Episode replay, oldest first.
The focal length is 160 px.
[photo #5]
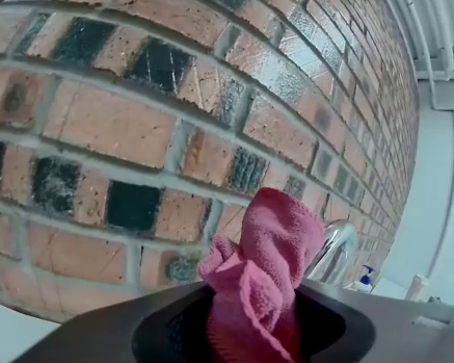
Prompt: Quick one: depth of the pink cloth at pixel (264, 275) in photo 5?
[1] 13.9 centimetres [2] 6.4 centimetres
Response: 2

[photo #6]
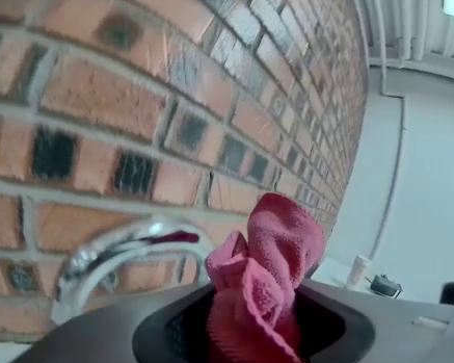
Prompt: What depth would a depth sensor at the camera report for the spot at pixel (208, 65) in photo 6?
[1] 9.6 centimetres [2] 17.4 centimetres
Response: 2

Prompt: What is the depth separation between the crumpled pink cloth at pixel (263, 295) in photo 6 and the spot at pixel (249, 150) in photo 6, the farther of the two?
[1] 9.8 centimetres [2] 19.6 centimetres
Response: 2

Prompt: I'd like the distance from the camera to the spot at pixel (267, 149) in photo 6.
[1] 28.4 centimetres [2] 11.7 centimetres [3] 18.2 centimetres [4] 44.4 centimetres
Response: 1

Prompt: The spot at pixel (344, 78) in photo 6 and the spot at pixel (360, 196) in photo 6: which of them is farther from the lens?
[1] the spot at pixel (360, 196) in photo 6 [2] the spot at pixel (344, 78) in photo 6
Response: 1

